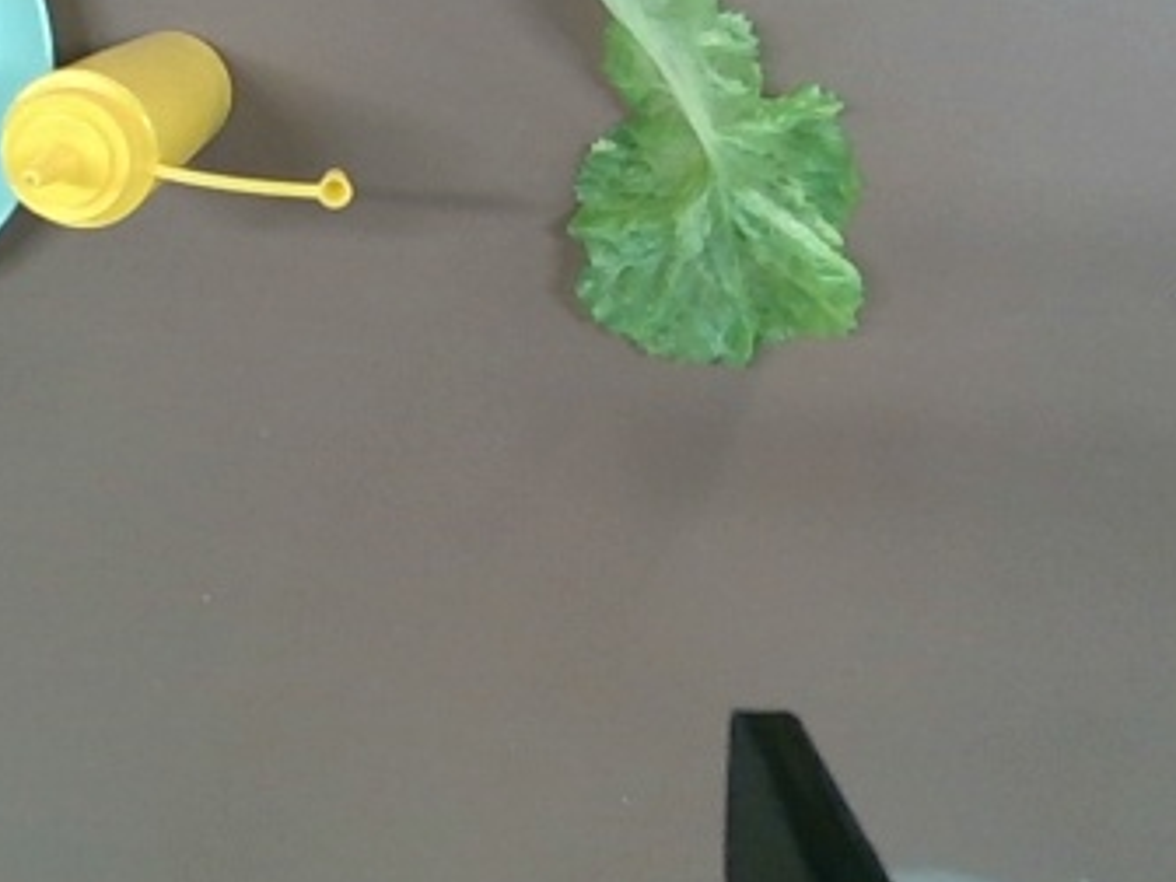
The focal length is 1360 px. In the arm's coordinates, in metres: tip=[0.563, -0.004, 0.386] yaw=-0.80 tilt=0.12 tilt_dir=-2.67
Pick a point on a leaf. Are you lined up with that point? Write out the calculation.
Leaf: at (715, 197)
Where the gripper would land: (428, 178)
Offset right in the image ≈ 0.110 m
Offset up in the image ≈ -0.004 m
Image right, in the arm's axes = (cos(yaw), sin(yaw)) = (cos(-0.80), sin(-0.80)) = (0.697, -0.717)
Image up, in the arm's axes = (-sin(yaw), cos(yaw)) = (0.717, 0.697)
Move = offset right · image right + offset up · image up = 0.110 · (0.697, -0.717) + (-0.004) · (0.717, 0.697) = (0.074, -0.082) m
Goal = tip + move = (0.563, -0.004) + (0.074, -0.082) = (0.637, -0.086) m
Length of the move = √(0.074² + (-0.082)²) = 0.110 m
Lined up (within 0.02 m)? 0.110 ≥ 0.02, so no
